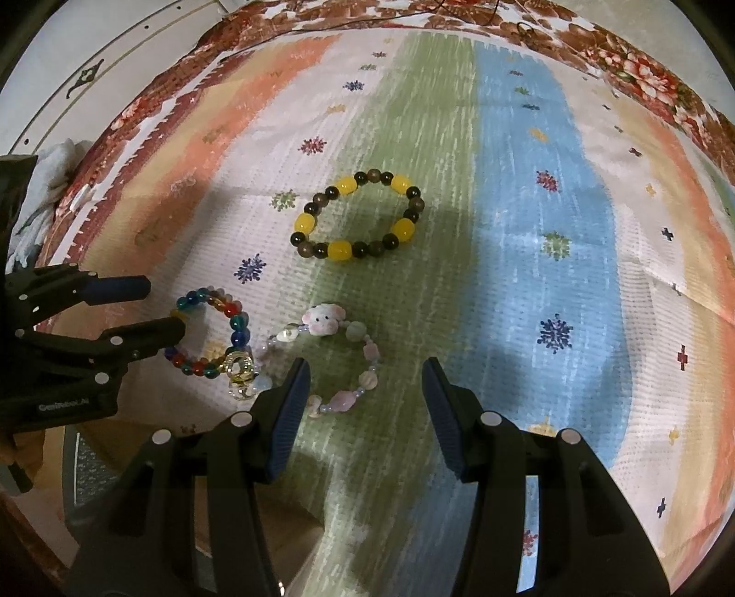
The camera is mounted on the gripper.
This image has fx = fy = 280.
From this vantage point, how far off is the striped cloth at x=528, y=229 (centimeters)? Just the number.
15.9

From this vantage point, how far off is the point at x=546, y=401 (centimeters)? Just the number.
12.1

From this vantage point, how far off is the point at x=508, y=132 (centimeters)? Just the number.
19.5

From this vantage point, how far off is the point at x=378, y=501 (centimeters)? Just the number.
11.4

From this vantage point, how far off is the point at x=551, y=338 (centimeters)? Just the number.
13.3

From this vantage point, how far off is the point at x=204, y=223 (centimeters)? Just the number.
19.3

